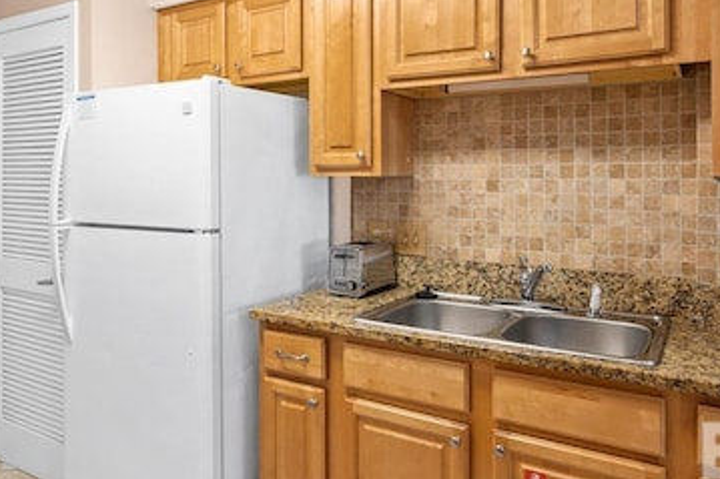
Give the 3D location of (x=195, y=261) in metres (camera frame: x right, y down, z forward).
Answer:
(-0.53, 0.07, 2.03)

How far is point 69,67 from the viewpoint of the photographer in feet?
8.32

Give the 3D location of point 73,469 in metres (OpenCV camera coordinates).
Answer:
(-1.07, 0.85, 2.42)

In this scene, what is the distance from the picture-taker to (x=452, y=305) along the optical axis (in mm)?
2278

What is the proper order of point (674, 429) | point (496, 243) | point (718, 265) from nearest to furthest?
point (674, 429), point (718, 265), point (496, 243)

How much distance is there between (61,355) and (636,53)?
97.8 inches

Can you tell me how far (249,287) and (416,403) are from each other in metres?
0.70

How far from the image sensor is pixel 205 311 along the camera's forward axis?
6.70 feet

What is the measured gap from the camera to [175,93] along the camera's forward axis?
203 centimetres

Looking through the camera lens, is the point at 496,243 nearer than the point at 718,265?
No

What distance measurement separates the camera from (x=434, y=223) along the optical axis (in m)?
2.43

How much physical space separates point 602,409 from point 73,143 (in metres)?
1.92

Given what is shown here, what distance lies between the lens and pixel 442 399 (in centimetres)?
185

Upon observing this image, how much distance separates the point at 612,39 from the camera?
1776 millimetres

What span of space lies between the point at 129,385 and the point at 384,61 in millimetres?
1426

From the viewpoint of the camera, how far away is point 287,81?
242cm

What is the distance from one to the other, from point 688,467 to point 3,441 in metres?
2.84

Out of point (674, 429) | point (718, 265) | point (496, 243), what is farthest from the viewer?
point (496, 243)

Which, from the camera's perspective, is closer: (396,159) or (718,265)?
(718,265)

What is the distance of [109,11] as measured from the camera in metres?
2.51

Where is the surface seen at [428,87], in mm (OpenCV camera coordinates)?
(228, -520, 2123)

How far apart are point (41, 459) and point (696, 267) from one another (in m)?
2.71
